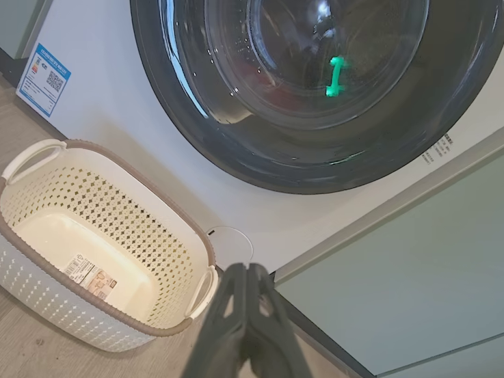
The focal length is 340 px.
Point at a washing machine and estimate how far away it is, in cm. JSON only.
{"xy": [286, 105], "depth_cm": 52.1}
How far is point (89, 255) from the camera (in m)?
0.57
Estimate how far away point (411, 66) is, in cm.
44.4
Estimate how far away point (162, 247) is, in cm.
60.5
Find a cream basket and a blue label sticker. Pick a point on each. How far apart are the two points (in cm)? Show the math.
Cream basket: at (85, 223), depth ≈ 58.9 cm
Blue label sticker: at (43, 83), depth ≈ 58.2 cm
Difference in the image plane ≈ 26.0 cm
Depth difference = 58.9 - 58.2 = 0.7 cm
Straight-line distance = √(difference in the image plane² + depth difference²) = √(26.0² + 0.7²) = 26.0 cm
